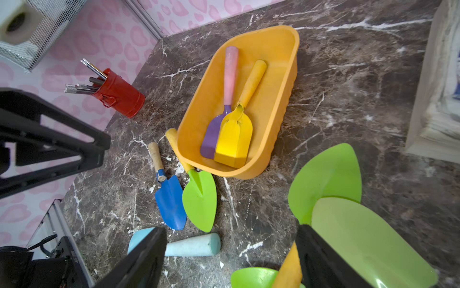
- If we only count the gripper's forward direction, how far is the purple shovel near (211, 134) from the fingertips, in centimeters? Number only.
= 22.5
- How far from the tips of my gripper is the yellow shovel near (233, 139), in centimeters? Number only.
= 18.4
- Gripper pointing at the purple shovel near (211, 134) with under 3cm of offset from its axis? Yes or no?
= No.
